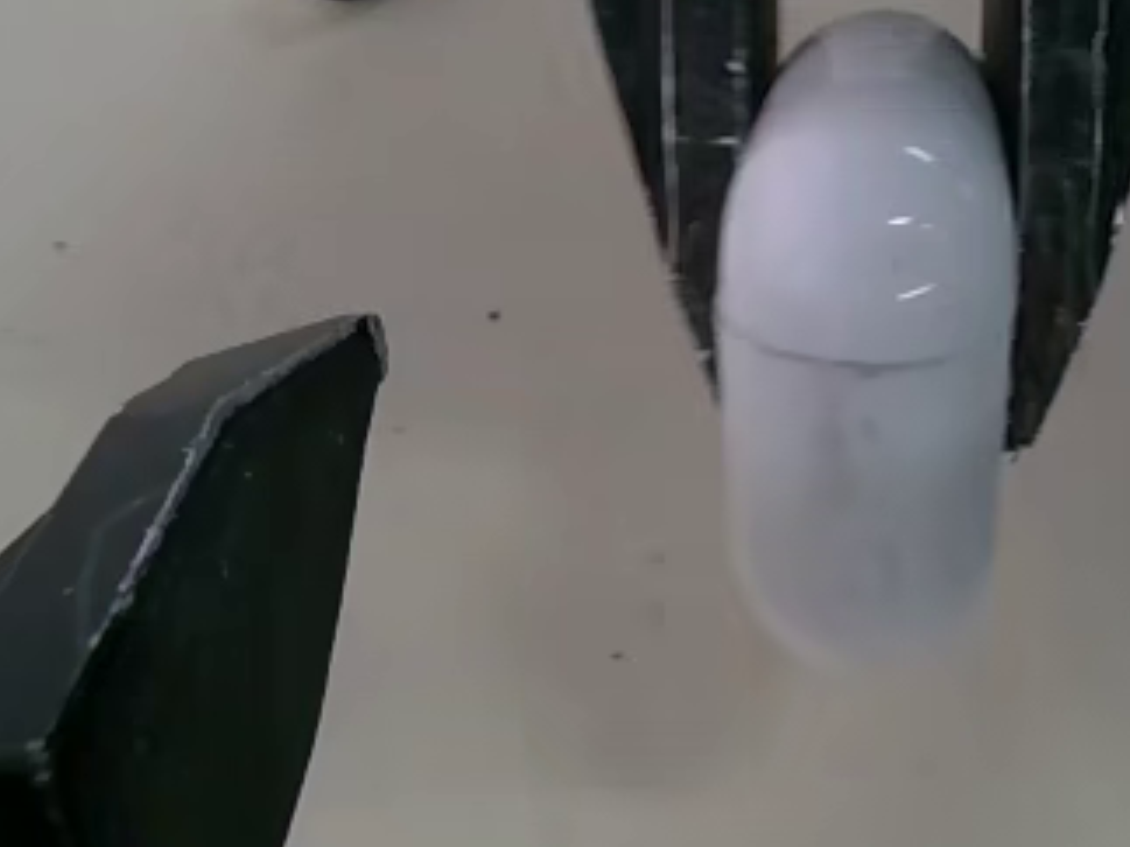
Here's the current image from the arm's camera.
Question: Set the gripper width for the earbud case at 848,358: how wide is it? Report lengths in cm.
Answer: 2.1 cm

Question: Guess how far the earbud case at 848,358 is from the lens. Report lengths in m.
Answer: 0.090 m

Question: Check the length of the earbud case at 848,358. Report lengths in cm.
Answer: 4.7 cm

